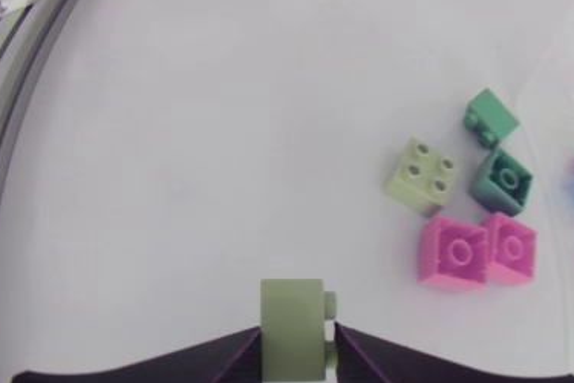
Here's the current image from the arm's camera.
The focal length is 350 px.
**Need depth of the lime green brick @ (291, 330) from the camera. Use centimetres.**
9.8 cm

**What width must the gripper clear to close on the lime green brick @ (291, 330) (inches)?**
0.7 in

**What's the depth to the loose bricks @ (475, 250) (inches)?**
6.6 in

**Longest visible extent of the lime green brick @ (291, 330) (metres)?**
0.030 m

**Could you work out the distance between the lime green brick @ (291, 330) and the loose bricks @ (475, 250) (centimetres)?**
11.9 cm

